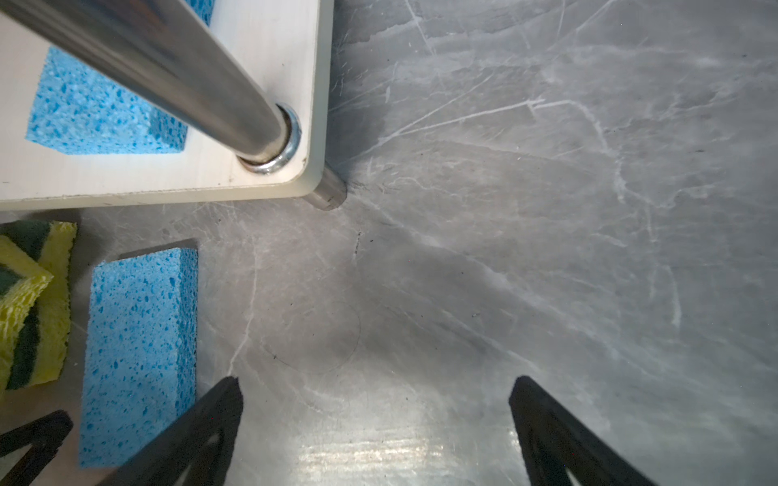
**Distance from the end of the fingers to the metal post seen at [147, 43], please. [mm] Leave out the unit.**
111

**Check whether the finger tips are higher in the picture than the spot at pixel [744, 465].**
Yes.

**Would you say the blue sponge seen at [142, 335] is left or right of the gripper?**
left

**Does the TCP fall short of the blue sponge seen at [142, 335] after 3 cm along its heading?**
Yes.

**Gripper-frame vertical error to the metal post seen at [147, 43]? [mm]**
up 96

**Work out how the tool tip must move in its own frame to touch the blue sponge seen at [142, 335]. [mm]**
left 154; down 48; forward 72

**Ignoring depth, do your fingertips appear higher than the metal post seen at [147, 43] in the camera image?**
No.

